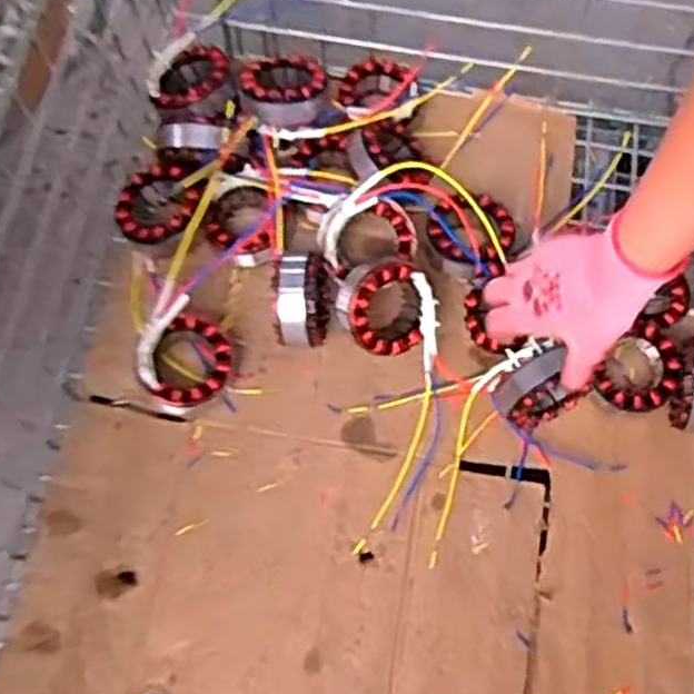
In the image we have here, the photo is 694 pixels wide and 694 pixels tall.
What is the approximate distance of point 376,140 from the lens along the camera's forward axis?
779 millimetres

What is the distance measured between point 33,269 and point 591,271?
16.59 inches

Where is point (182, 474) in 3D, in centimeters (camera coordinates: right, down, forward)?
(-14.8, 11.6, 73.4)

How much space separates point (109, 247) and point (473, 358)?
36.6 centimetres

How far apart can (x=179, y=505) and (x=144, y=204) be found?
29.2 cm

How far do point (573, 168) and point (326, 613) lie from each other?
1.692ft

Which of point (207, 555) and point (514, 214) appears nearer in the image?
point (207, 555)

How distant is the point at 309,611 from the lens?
685 mm

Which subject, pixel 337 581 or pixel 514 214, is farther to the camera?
pixel 514 214

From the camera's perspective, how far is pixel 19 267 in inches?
24.65

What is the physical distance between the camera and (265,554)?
70.8 cm

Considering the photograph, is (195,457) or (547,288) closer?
(547,288)

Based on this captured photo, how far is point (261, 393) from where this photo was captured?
76.0 cm

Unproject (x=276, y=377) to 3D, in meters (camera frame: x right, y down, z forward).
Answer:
(-0.066, 0.030, 0.766)

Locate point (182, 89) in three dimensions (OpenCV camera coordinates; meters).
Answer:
(-0.162, -0.253, 0.832)

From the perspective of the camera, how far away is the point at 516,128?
2.880 ft

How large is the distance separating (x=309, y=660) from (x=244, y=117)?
1.582 feet

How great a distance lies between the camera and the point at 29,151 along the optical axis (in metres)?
0.639

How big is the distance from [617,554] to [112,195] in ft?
1.852

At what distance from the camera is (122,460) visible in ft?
2.399

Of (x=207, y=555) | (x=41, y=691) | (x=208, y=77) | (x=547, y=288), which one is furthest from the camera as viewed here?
(x=208, y=77)

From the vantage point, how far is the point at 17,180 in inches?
24.19

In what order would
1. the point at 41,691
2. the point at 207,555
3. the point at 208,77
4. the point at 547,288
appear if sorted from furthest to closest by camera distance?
1. the point at 208,77
2. the point at 207,555
3. the point at 41,691
4. the point at 547,288
